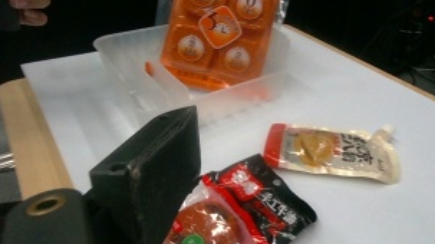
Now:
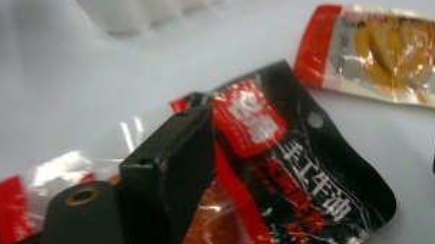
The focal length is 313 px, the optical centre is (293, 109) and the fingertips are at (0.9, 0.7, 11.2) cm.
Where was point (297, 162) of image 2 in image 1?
[269, 201]
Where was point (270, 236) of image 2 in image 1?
[260, 234]
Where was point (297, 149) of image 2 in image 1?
[269, 196]
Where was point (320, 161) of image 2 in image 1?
[281, 200]
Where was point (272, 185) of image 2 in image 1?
[258, 212]
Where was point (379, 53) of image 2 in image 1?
[306, 149]
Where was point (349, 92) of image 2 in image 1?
[292, 169]
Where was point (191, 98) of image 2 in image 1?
[211, 174]
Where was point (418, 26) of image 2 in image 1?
[325, 135]
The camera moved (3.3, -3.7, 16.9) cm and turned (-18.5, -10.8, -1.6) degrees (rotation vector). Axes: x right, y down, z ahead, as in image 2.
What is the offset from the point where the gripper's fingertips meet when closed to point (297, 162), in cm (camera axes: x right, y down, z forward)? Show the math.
Same point in image 1: (269, 201)
Lens distortion: small
With the camera's turn undone = (269, 201) rotated by (18.5, 10.8, 1.6) degrees = (327, 97)
Disparity in y = 97 − 162 = -65 px
Pixels from centre = 97 − 109 = -12 px
Depth = (focal length × move down − pixels from centre × move ahead) / disparity = (313 × (-3.7) − (-12) × 16.9) / (-65) = (-1158.1 − (-202.8)) / (-65) = -955.3 / (-65) = 14.7 cm
Right of the camera = (x − centre x) × depth / focal length = (297 − 293) × 14.7 / 313 = 0.2 cm
Down from the camera = (y − centre y) × depth / focal length = (162 − 109) × 14.7 / 313 = 2.5 cm
Offset = (right, down, depth) − fingertips = (0.2, 2.5, 14.7) − (0.9, 0.7, 11.2) = (-0.7, 1.8, 3.5) cm
Would the fingertips close on that exact spot? no
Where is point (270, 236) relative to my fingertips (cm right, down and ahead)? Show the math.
Same point in image 1: (260, 234)
Lens distortion: small
With the camera's turn undone = (260, 234) rotated by (18.5, 10.8, 1.6) degrees = (318, 126)
Disparity in y = 126 − 236 = -110 px
Pixels from centre = 126 − 109 = 17 px
Depth = (focal length × move down − pixels from centre × move ahead) / disparity = (313 × (-3.7) − 17 × 16.9) / (-110) = (-1158.1 − 287.3) / (-110) = -1445.4 / (-110) = 13.1 cm
Right of the camera = (x − centre x) × depth / focal length = (270 − 293) × 13.1 / 313 = -1.0 cm
Down from the camera = (y − centre y) × depth / focal length = (236 − 109) × 13.1 / 313 = 5.3 cm
Offset = (right, down, depth) − fingertips = (-1.0, 5.3, 13.1) − (0.9, 0.7, 11.2) = (-1.9, 4.6, 1.9) cm
Would the fingertips close on that exact spot? no
